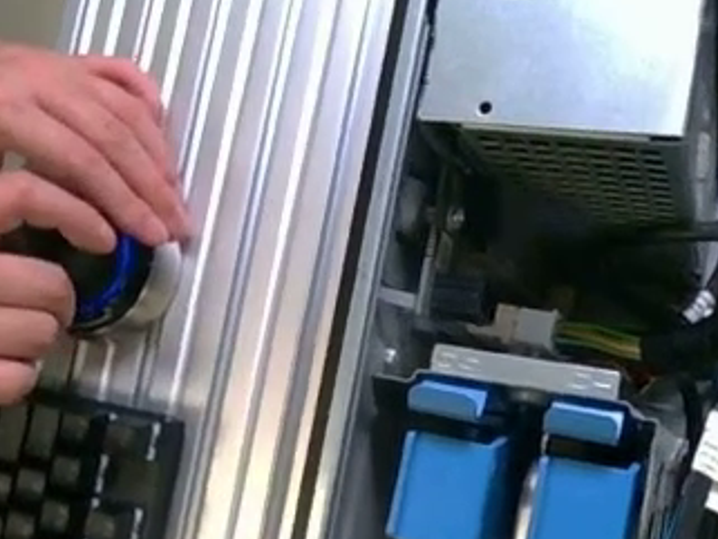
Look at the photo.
depth to the round knob at 108,282: 414 mm
straight-line distance the spot at 253,121 to the round knob at 108,282: 104 mm
camera depth of the spot at 276,320: 412 mm
the spot at 253,121 depth from viewpoint: 442 mm
the spot at 269,479 camera range: 393 mm
